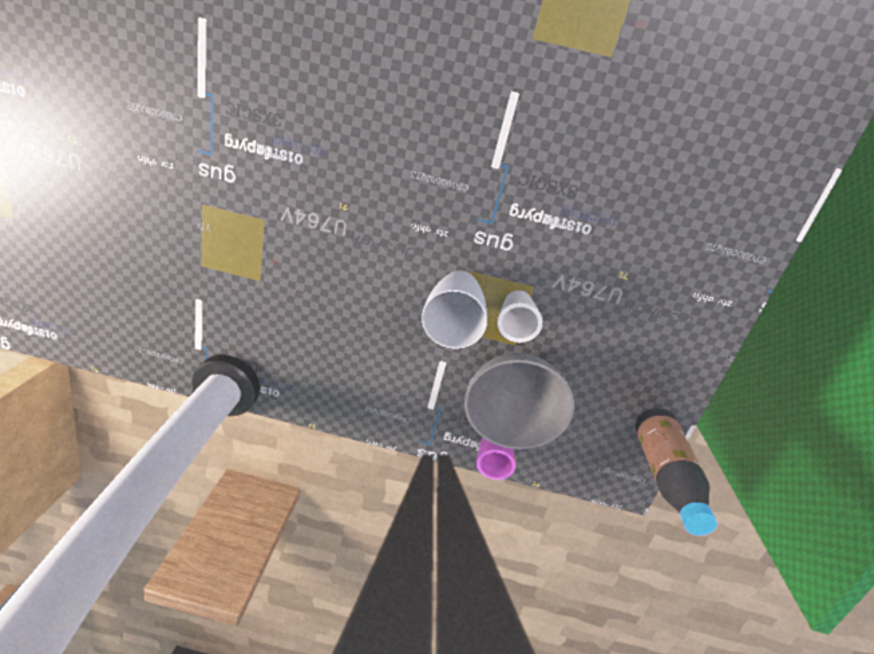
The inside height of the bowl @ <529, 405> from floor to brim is 0.06 meters.
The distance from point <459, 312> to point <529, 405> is 0.16 meters.
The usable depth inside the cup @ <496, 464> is 0.05 meters.
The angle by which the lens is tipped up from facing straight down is 28 deg.
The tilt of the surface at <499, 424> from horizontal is 64 deg.
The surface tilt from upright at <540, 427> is 23 deg.
